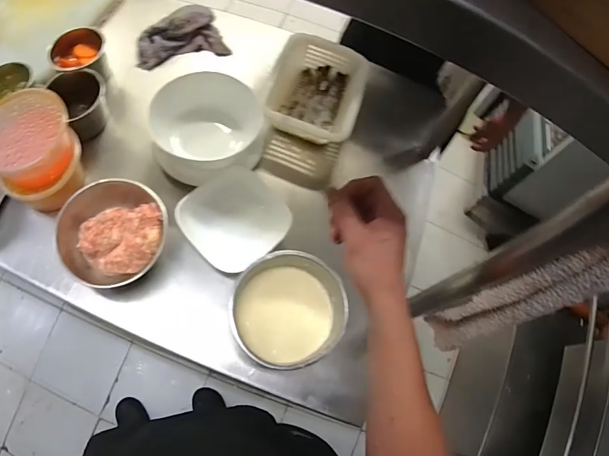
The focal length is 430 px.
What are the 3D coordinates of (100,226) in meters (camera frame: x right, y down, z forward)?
(-0.303, -0.005, 0.584)

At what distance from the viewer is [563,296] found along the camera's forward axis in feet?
1.09

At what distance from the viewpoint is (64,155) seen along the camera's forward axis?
56.4 centimetres

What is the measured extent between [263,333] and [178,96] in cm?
41.0

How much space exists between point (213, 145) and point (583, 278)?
0.59 meters

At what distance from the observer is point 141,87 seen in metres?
0.75

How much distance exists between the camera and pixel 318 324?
586 mm

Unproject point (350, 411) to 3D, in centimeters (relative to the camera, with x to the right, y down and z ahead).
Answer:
(8.2, 28.2, 62.1)

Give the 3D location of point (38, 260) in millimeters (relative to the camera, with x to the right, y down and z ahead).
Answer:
(-422, 48, 584)

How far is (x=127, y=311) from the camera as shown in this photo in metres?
0.60

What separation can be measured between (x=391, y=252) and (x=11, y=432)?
1.37 metres

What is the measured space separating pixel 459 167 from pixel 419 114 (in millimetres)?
872

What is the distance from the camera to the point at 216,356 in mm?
613

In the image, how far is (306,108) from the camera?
2.479 feet

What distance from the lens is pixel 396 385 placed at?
1.345ft

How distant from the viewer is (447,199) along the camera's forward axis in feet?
5.52
